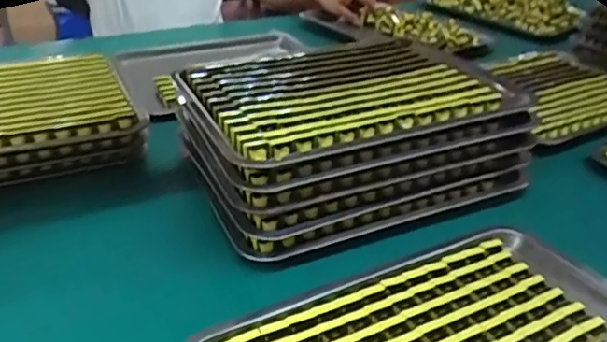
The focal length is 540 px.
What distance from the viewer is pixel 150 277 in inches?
25.90

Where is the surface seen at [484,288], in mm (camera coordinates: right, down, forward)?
(169, 109, 506)

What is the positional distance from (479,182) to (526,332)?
0.817 feet

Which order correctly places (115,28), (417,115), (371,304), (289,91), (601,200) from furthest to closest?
(115,28)
(601,200)
(289,91)
(417,115)
(371,304)

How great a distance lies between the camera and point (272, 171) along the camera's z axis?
21.04 inches

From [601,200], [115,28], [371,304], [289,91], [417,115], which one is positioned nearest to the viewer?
[371,304]

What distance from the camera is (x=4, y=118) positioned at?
69.1 centimetres

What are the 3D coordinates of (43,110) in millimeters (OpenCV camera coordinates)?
(-343, -79, 714)

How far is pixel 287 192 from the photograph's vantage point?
1.852 feet

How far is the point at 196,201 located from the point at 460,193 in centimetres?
35.0

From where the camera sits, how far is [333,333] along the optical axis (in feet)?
1.501

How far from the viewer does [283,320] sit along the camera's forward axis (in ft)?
1.518

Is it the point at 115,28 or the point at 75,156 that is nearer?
the point at 75,156

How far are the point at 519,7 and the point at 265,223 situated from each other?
3.732ft

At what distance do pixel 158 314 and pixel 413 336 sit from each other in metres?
0.329

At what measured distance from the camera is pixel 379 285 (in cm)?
50.2

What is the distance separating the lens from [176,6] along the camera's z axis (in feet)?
4.431

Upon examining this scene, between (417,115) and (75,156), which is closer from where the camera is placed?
(417,115)

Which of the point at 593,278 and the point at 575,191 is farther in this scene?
the point at 575,191

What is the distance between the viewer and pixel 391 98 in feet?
2.111

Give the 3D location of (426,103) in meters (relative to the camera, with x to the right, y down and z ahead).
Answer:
(0.144, -0.079, 0.634)

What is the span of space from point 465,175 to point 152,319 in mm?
418

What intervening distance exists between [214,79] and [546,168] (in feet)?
1.723
